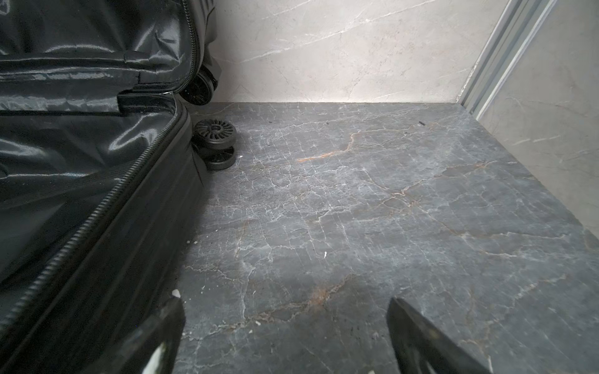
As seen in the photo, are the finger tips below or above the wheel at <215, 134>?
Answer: below
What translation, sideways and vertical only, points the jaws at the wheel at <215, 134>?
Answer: 9 cm to the left, 3 cm up
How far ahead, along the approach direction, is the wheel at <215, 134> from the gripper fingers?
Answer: around 20 cm
